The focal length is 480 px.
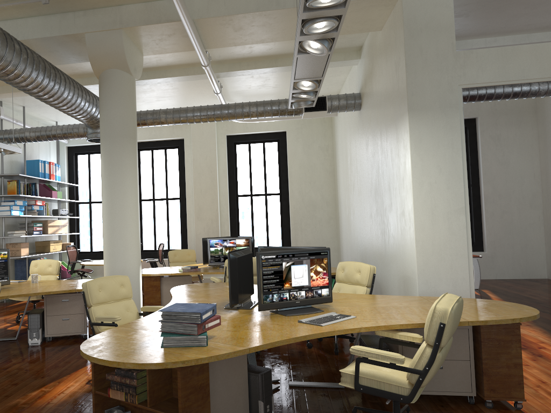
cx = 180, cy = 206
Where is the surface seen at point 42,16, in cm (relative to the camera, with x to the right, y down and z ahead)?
(-185, -257, 644)

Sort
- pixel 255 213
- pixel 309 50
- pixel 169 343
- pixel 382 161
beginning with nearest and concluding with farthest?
pixel 169 343
pixel 309 50
pixel 382 161
pixel 255 213

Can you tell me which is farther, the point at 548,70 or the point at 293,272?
the point at 548,70

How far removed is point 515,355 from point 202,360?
8.72 feet

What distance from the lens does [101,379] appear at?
3479 mm

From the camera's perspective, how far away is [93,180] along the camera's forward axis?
19.3 m

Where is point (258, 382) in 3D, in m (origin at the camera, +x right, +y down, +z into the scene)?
(0.59, 1.31, 3.57)

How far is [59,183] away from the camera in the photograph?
485 inches

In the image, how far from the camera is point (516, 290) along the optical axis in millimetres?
9640

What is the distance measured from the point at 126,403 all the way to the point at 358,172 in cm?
683

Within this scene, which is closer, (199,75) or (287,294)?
(287,294)

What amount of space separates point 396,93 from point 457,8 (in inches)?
75.9

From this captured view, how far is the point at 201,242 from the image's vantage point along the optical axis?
498 inches

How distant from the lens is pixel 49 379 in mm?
4936

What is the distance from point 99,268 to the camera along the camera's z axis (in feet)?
44.1

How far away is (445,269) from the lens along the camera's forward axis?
17.6ft

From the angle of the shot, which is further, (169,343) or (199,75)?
(199,75)

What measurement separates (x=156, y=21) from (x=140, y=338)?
4270 mm

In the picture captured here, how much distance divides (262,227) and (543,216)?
33.7 feet

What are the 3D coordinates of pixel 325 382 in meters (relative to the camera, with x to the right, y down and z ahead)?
(1.39, 1.68, 4.57)

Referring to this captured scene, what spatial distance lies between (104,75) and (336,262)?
324 inches

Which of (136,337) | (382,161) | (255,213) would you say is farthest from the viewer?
(255,213)

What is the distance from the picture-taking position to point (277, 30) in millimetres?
6454
